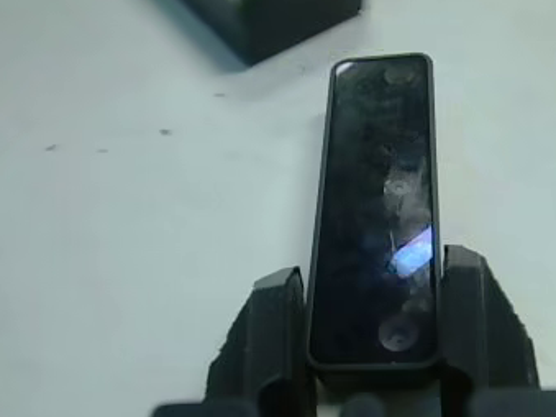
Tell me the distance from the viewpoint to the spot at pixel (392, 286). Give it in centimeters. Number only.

9.7

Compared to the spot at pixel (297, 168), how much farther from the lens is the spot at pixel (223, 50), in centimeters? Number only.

3.3

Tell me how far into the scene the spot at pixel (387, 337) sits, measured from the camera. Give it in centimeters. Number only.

9.0

